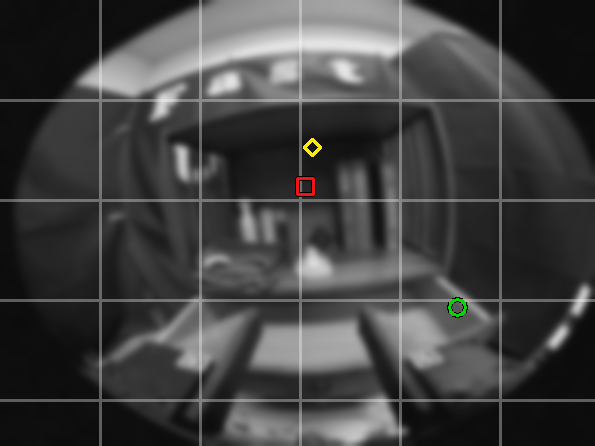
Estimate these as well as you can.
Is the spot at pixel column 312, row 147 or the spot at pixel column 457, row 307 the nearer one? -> spot at pixel column 457, row 307
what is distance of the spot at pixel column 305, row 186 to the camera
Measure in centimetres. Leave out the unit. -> 66.8
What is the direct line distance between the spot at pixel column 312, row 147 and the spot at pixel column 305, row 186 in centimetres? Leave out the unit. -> 15.5
